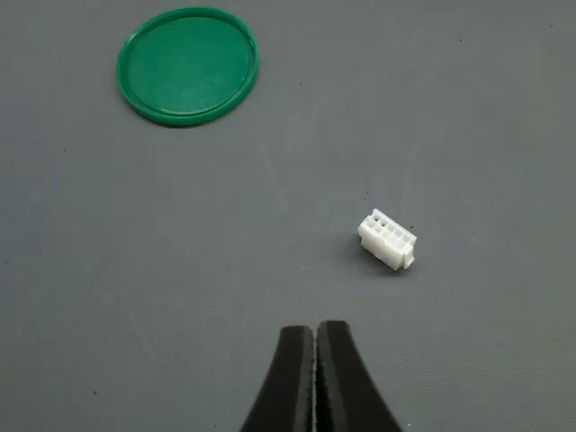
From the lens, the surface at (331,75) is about 13.0 inches away.
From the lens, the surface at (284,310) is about 10.5 inches away.
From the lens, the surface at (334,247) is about 11.0 inches away.
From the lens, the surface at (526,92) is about 12.1 inches away.
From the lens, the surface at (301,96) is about 12.8 inches away.
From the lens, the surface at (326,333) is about 6.2 inches away.
